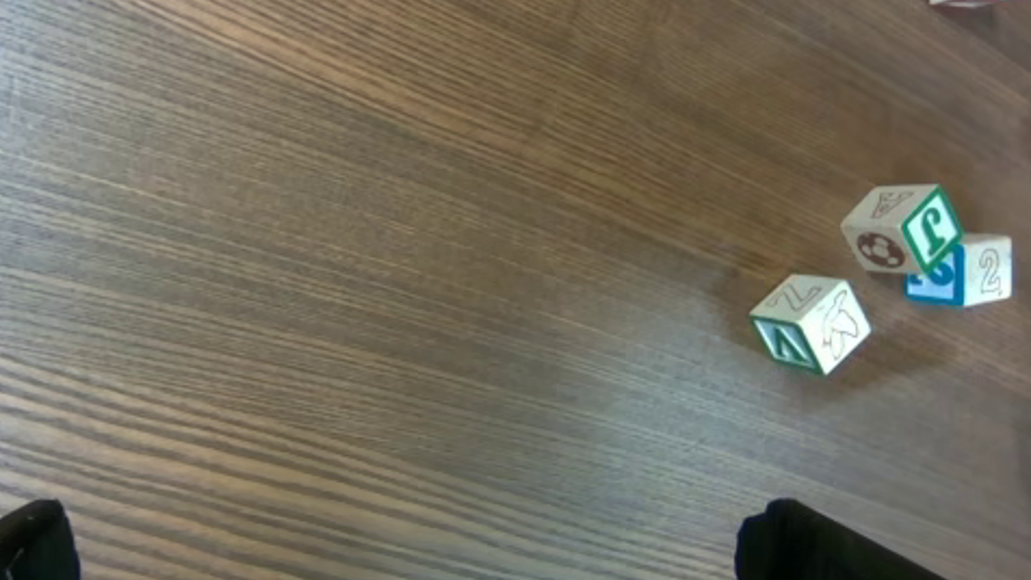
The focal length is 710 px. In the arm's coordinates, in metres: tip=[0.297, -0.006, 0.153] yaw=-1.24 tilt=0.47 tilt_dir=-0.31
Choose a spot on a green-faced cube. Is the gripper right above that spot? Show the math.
Green-faced cube: pixel (902, 230)
Spot straight below the gripper: (280, 343)
Offset right in the picture ≈ 0.263 m
Offset up in the picture ≈ 0.043 m
Picture right, in the arm's axes = (cos(yaw), sin(yaw)) = (cos(-1.24), sin(-1.24)) = (0.325, -0.946)
Picture up, in the arm's axes = (-sin(yaw), cos(yaw)) = (0.946, 0.325)
Move = offset right × picture right + offset up × picture up = 0.263 × (0.325, -0.946) + 0.043 × (0.946, 0.325) = (0.126, -0.235) m
New position = tip + move = (0.297, -0.006) + (0.126, -0.235) = (0.423, -0.241) m
Distance to move = √(0.126² + (-0.235)²) = 0.267 m
Lined up (within 0.02 m)? 0.267 ≥ 0.02, so no
